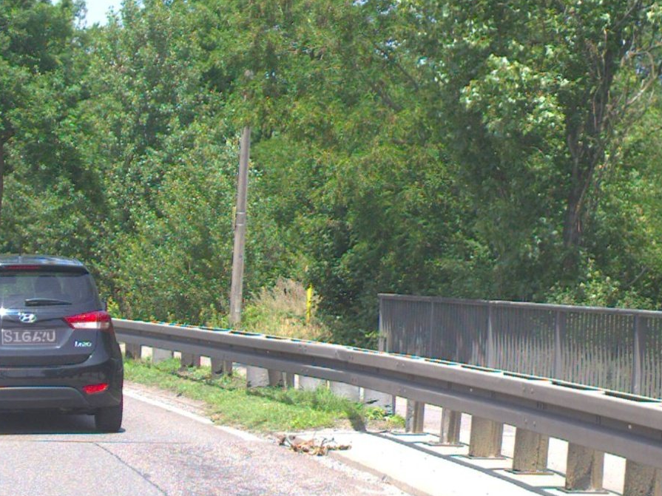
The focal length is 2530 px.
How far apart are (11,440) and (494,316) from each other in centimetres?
909

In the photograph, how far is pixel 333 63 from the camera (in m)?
34.1

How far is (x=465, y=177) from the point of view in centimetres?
3414

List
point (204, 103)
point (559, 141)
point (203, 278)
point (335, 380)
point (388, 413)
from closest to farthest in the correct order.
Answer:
point (388, 413), point (335, 380), point (559, 141), point (203, 278), point (204, 103)

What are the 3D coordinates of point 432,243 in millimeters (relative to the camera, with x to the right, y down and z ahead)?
(1351, -62, 33936)

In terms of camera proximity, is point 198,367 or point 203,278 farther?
point 203,278

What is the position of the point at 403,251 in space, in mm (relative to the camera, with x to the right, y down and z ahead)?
(1056, 53, 37046)

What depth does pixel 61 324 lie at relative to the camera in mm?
21390

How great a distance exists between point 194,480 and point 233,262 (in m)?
36.3

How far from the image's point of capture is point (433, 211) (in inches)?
1363

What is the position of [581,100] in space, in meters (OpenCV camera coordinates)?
(2.66, -1.56, 27.06)

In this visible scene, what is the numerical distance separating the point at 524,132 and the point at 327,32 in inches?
258

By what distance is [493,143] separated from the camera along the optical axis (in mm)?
28992

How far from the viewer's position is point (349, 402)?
22.8 meters

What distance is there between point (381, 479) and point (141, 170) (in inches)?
1650

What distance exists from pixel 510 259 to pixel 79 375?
1231cm

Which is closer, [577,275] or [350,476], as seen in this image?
[350,476]

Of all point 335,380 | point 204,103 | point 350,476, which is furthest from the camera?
point 204,103

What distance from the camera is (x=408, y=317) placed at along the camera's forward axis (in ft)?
108

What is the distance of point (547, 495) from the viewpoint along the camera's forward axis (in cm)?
1522

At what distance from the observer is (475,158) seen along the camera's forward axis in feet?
96.2

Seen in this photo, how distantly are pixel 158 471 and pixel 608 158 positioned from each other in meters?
11.9

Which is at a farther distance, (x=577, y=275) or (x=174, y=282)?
(x=174, y=282)
